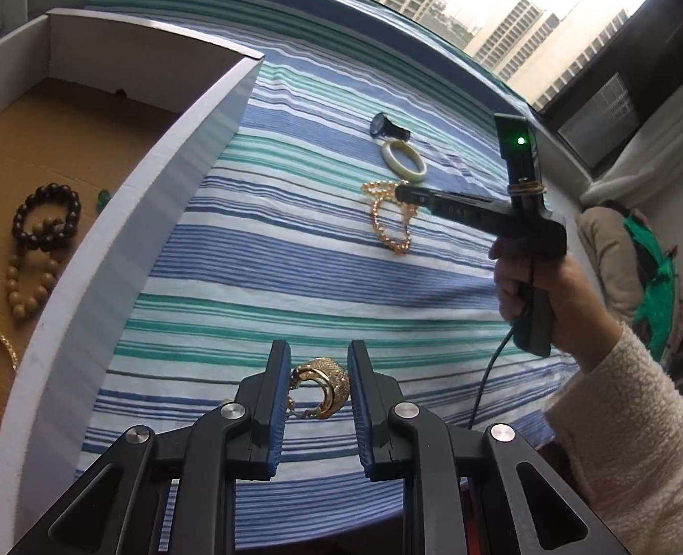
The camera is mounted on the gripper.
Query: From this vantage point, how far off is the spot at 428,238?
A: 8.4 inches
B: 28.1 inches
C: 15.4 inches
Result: C
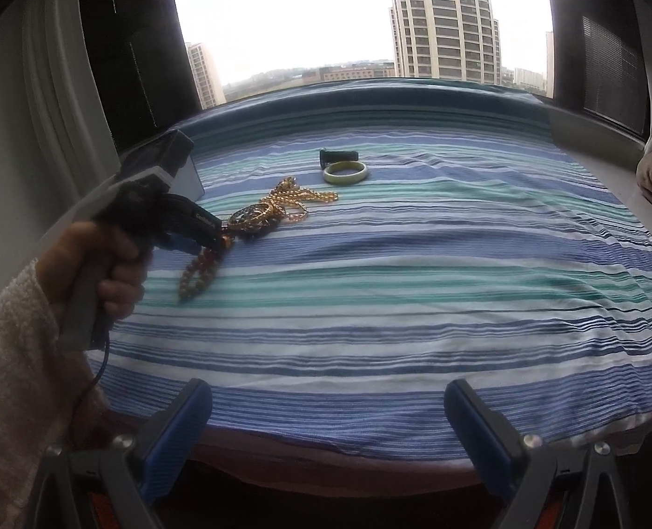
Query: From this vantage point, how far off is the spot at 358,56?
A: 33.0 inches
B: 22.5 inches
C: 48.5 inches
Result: A
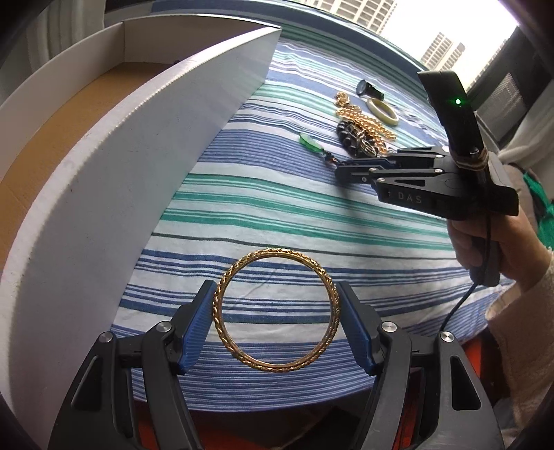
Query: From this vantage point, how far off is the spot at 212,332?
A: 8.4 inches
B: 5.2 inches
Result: B
